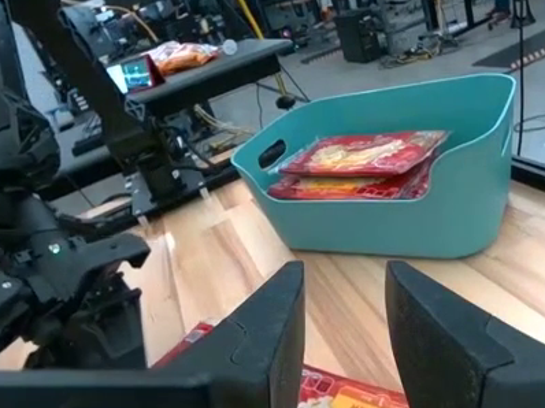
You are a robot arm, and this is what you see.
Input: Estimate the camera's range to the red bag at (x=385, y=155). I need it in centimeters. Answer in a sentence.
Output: From the viewpoint of this photo, the red bag at (x=385, y=155) is 45.1 cm away.
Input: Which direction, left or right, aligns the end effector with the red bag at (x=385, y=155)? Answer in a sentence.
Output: In this image, the red bag at (x=385, y=155) sits on the gripper's right.
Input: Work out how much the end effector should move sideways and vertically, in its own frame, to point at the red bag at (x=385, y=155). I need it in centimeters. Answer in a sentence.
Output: Aligning the claw with the red bag at (x=385, y=155) in the end effector's frame takes 6.9 cm right and 5.9 cm down.
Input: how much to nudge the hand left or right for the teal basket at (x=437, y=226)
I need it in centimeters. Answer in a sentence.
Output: Lining my fingers up with the teal basket takes a sideways move of 10.2 cm right.
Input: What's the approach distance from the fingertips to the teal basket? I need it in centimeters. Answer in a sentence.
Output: Ignoring sideways offset, the teal basket is ahead of the fingertips along the tool axis by 25.5 cm.
